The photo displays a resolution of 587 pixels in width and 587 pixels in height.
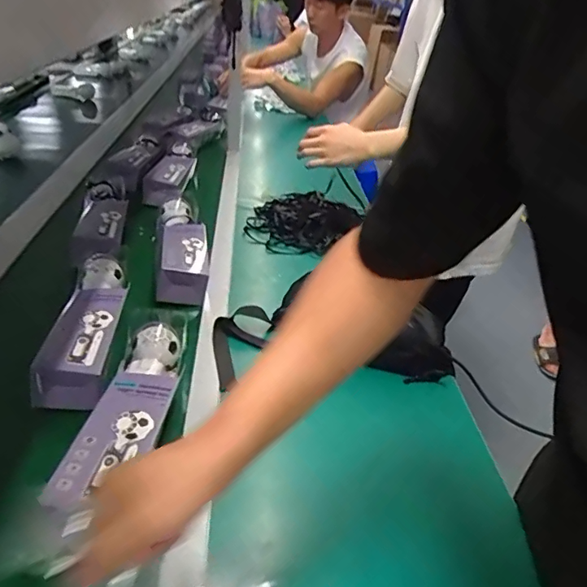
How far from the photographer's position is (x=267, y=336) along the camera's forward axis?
81.2 centimetres

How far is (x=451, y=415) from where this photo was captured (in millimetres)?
701

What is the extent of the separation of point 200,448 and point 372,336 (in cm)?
16.8

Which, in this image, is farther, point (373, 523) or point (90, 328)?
point (90, 328)

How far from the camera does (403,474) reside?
2.093 feet

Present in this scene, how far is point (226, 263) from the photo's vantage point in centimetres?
97.1

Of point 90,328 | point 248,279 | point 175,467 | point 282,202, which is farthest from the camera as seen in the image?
point 282,202

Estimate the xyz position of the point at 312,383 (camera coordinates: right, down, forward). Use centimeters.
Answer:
(1.5, 7.2, 40.1)

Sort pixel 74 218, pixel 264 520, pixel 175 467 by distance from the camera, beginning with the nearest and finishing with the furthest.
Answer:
pixel 175 467
pixel 264 520
pixel 74 218

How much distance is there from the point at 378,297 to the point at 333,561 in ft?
1.01

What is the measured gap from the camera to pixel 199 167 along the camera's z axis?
139.7 centimetres

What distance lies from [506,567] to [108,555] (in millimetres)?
404

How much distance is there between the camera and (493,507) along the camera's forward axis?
1.922ft

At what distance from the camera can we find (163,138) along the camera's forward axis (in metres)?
1.42

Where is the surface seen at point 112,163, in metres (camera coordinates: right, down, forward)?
(-0.434, -0.313, 1.199)

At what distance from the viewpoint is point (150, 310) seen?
721 mm

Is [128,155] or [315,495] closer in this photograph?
[315,495]

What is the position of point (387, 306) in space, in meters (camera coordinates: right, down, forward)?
(0.080, 0.011, 0.424)

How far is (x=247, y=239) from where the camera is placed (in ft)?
3.49

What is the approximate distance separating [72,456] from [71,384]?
0.458 feet

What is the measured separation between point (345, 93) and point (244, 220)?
1.16 metres

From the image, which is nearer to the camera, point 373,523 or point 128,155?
point 373,523

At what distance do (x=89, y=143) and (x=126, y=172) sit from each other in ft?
1.03
